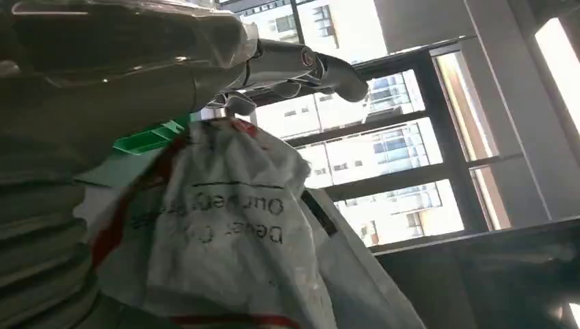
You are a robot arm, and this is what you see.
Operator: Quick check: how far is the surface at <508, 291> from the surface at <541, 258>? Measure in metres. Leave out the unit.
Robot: 0.047
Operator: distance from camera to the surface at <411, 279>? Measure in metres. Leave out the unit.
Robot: 0.321
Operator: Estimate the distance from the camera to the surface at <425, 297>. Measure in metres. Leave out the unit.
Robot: 0.317
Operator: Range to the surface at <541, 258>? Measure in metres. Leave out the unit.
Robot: 0.296
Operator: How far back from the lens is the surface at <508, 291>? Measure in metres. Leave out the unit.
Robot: 0.302
